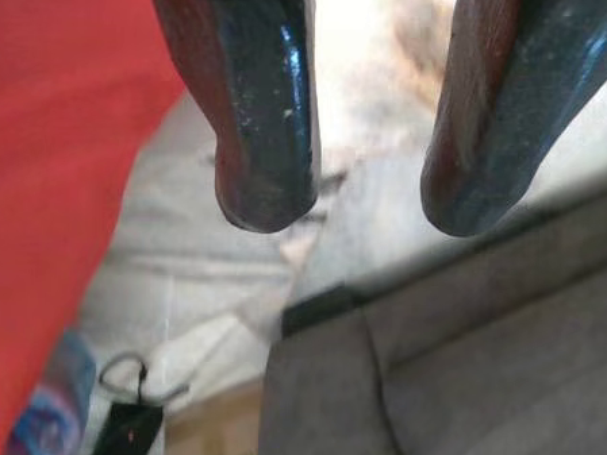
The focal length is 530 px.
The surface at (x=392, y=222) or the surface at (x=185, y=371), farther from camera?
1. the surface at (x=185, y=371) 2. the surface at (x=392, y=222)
1. the surface at (x=185, y=371)
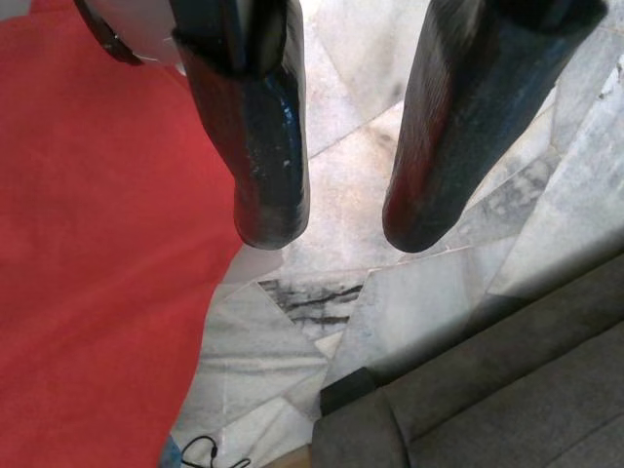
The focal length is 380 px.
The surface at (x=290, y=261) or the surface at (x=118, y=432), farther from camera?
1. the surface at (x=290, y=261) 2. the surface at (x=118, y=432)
1. the surface at (x=290, y=261)
